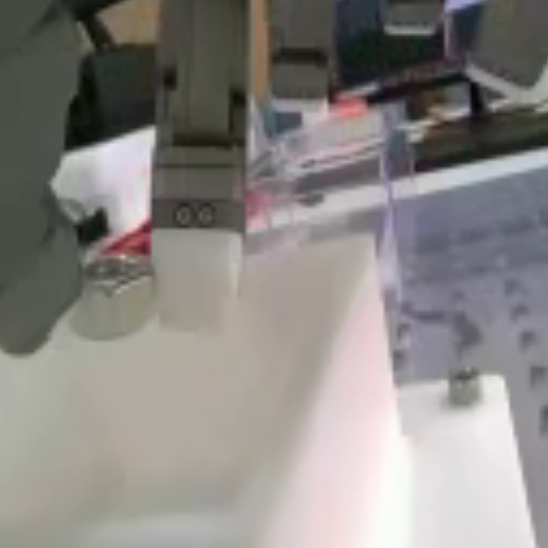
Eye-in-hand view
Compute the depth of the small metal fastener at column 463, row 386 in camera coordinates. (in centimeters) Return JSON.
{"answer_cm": 19.4}

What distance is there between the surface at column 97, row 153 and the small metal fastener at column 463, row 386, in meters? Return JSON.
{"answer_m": 1.031}

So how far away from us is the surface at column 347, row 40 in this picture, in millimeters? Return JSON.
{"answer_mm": 1126}

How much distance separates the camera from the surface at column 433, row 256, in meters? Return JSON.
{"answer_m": 0.347}

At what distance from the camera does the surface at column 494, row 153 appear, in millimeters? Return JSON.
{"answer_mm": 871}

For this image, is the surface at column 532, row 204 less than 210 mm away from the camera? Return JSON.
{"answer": false}

